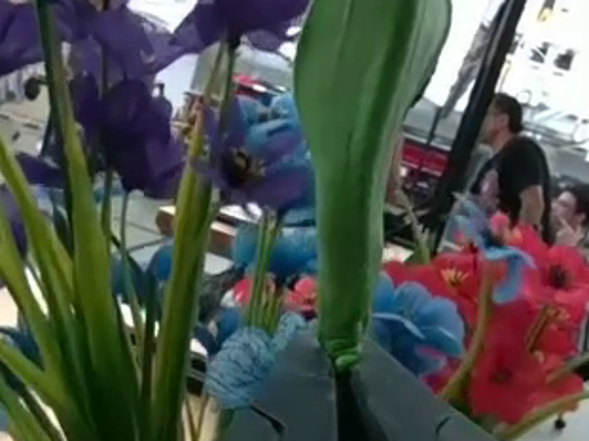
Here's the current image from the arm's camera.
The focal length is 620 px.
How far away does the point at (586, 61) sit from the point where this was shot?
About 436.3 cm
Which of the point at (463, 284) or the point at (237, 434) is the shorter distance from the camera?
The point at (237, 434)
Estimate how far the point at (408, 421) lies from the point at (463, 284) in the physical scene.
About 20.0 cm
